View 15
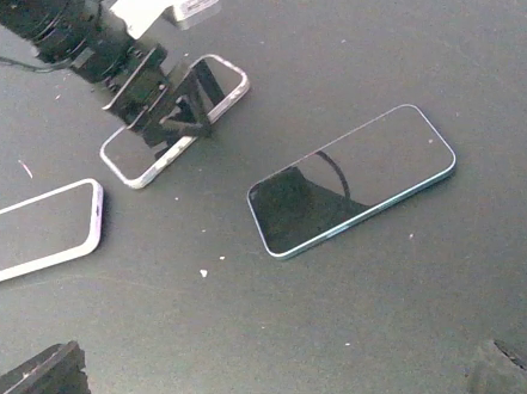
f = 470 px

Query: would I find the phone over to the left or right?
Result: right
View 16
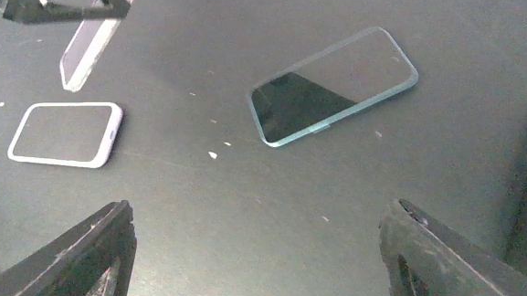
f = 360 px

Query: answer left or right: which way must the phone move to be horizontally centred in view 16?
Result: left
